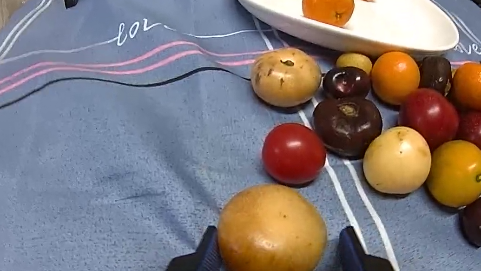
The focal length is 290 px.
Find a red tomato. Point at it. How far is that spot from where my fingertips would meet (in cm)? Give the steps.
Where the fingertips would meet: pixel (278, 233), depth ≈ 13.1 cm
Red tomato: pixel (293, 152), depth ≈ 13.6 cm
Forward = object depth - fingertip depth = 13.6 - 13.1 = 0.5 cm
Right of the fingertips ≈ 0.7 cm
Down from the fingertips ≈ -3.8 cm
Total distance = sqrt(forward^2 + right^2 + down^2) = sqrt(0.5^2 + 0.7^2 + (-3.8)^2) = 3.9 cm
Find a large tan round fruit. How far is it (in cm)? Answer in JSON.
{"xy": [272, 236], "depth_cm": 10.0}
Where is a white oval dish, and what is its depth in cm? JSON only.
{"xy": [401, 27], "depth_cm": 28.5}
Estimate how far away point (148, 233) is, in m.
0.121
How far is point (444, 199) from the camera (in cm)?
14.0
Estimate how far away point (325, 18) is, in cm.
22.1
